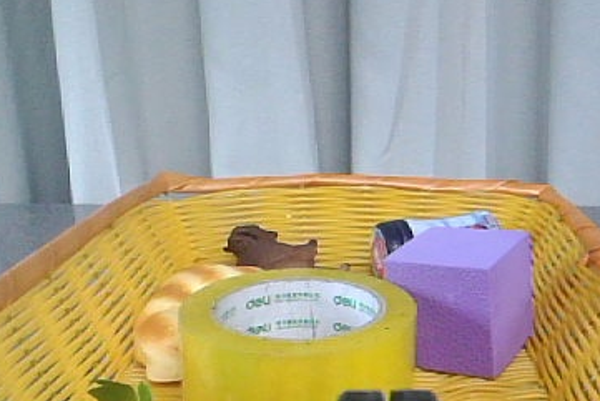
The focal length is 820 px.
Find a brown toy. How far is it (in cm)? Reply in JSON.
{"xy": [255, 248], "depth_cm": 50.1}
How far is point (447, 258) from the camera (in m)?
0.403
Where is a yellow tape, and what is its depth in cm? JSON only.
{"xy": [314, 323], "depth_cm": 41.8}
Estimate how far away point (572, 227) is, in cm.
47.9
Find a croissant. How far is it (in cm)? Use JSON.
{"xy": [155, 331], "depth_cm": 40.0}
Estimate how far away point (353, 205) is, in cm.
55.9
